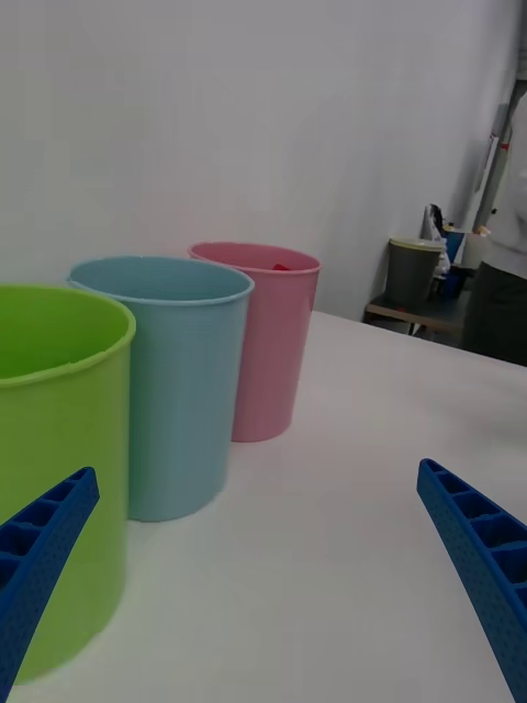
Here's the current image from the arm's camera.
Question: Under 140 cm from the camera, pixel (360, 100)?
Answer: Yes.

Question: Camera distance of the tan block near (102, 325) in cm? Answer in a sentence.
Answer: I can't spot any tan block.

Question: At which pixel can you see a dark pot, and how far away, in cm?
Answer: (413, 269), 167.1 cm

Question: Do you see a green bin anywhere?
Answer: Yes.

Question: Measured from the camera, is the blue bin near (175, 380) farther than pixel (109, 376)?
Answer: Yes.

